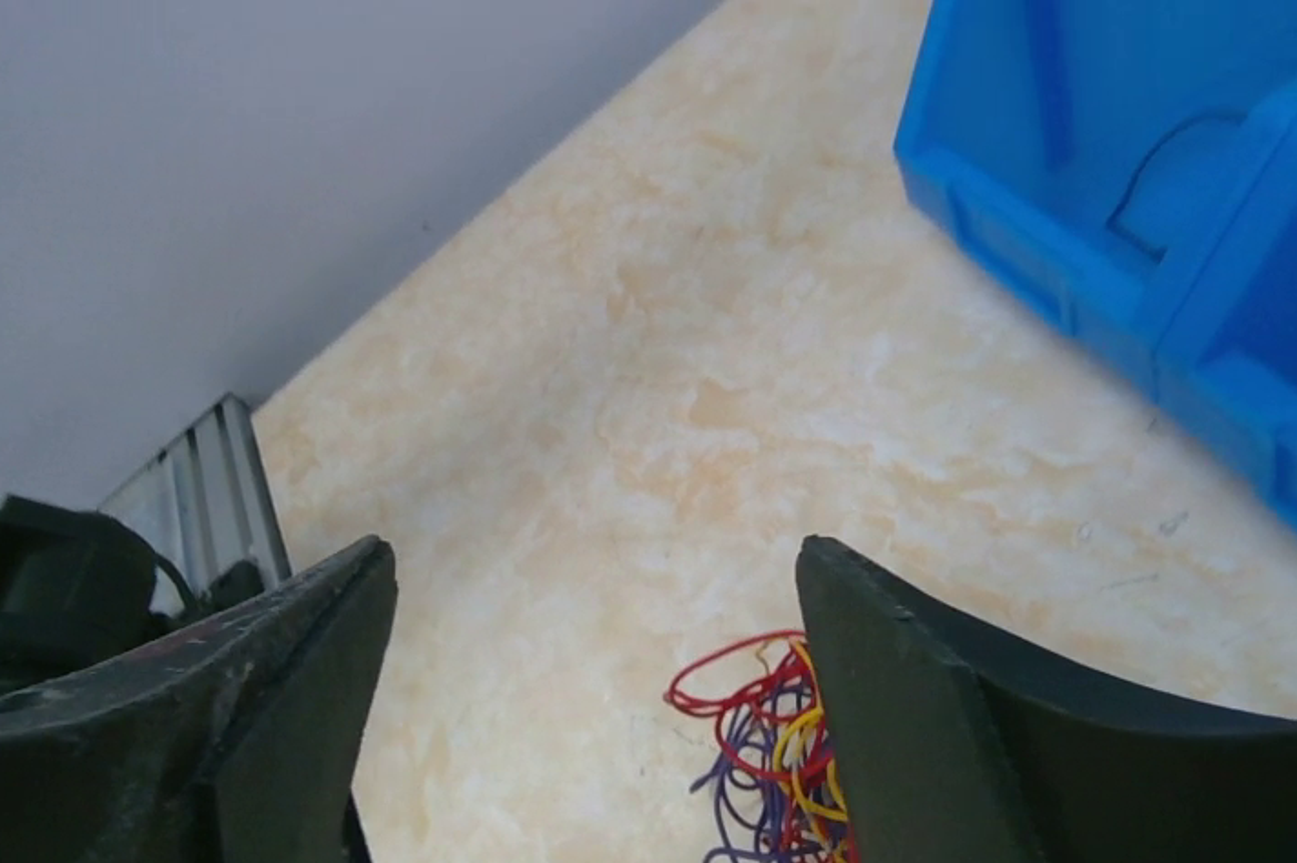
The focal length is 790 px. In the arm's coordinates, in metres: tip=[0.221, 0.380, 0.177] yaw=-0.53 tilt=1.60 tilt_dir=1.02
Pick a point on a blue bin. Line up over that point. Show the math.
Blue bin: pixel (1144, 144)
Where the gripper would land: (834, 802)
Offset right in the image ≈ 0.190 m
Offset up in the image ≈ 0.236 m
Image right, in the arm's axes = (cos(yaw), sin(yaw)) = (cos(-0.53), sin(-0.53)) = (0.863, -0.506)
Image up, in the arm's axes = (-sin(yaw), cos(yaw)) = (0.506, 0.863)
Move = offset right · image right + offset up · image up = 0.190 · (0.863, -0.506) + 0.236 · (0.506, 0.863) = (0.283, 0.108) m
New position = tip + move = (0.221, 0.380) + (0.283, 0.108) = (0.504, 0.488) m
Length of the move = √(0.283² + 0.108²) = 0.303 m
Lined up already (within 0.02 m)? 0.303 ≥ 0.02, so no
